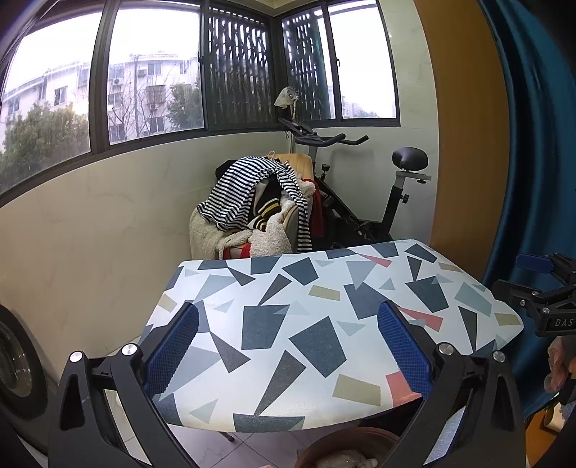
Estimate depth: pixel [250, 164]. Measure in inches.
around 41.4in
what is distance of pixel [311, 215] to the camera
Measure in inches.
around 47.1in
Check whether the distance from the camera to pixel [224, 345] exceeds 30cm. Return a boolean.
true
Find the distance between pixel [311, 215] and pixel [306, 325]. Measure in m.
around 0.796m
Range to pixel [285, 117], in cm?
around 172.2cm
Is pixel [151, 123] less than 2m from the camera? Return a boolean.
true
